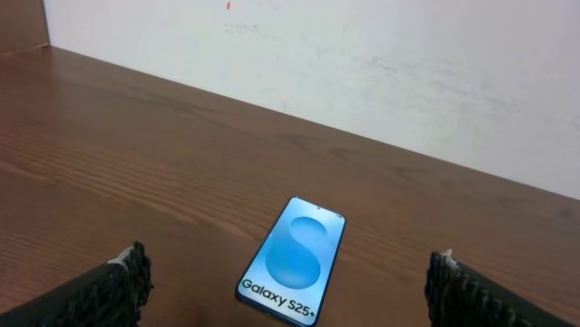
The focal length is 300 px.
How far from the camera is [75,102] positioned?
1.501 feet

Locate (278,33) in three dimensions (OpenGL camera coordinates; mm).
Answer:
(-20, 234, -542)

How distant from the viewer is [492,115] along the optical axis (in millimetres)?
572

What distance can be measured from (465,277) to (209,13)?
0.58 m

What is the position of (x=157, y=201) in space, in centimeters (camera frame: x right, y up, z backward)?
(-14.5, -4.2, -33.0)

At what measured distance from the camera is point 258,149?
47.4 cm

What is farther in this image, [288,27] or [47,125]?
[288,27]

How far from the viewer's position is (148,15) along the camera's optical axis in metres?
0.56

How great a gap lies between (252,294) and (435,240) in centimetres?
25.8

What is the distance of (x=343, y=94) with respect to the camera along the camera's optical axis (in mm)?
584

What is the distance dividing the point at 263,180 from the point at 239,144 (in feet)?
0.29

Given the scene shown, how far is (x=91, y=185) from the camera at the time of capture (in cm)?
32.4

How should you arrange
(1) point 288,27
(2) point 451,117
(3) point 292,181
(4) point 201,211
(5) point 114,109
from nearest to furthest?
(4) point 201,211 → (3) point 292,181 → (5) point 114,109 → (1) point 288,27 → (2) point 451,117

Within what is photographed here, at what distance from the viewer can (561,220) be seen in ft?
1.75

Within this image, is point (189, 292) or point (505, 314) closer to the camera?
point (505, 314)

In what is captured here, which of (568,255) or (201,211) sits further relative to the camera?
(568,255)

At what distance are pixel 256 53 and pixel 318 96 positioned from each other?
14.3 cm

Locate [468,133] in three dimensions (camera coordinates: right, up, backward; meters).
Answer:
(0.354, 0.059, -0.594)

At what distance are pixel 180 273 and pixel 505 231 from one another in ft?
1.53

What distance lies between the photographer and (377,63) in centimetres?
54.8

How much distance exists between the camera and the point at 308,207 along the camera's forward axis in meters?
0.37

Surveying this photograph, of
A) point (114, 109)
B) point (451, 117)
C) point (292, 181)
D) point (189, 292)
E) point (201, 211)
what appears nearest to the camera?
point (189, 292)

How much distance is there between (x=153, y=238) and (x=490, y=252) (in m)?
0.42
